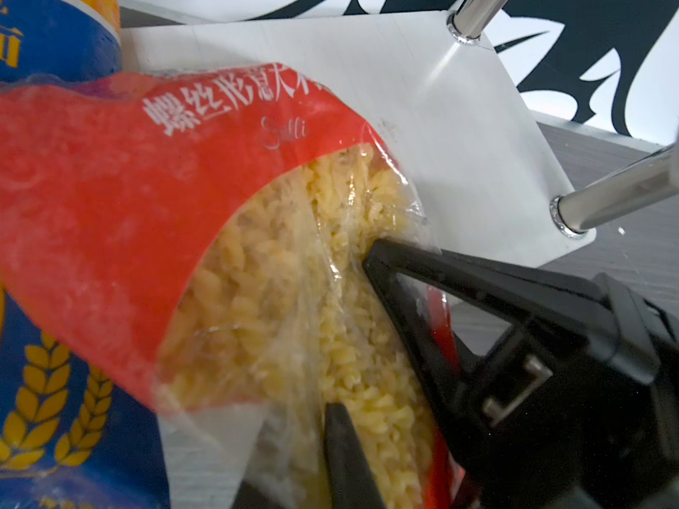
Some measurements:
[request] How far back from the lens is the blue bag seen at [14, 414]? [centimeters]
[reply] Around 7.2 centimeters
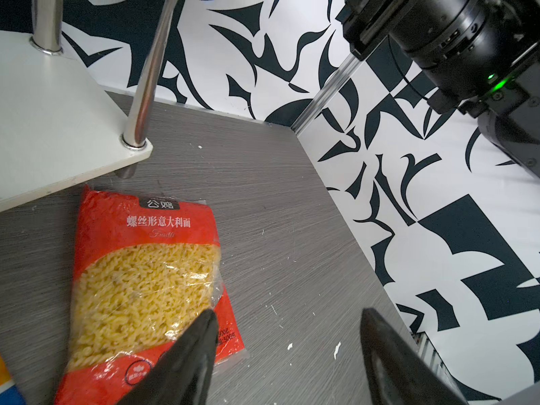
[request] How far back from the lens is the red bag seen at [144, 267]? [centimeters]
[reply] Around 27.5 centimeters
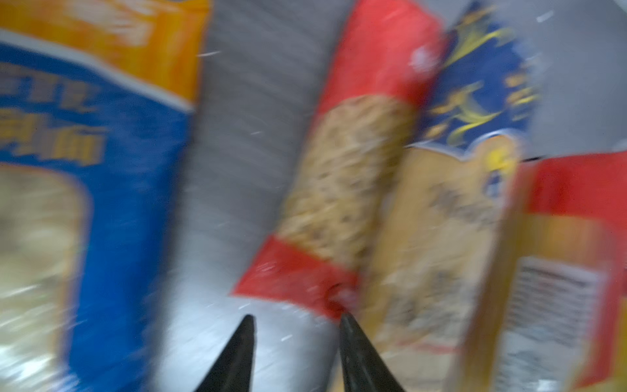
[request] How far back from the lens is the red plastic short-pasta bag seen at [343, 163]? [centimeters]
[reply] Around 12.6 centimeters
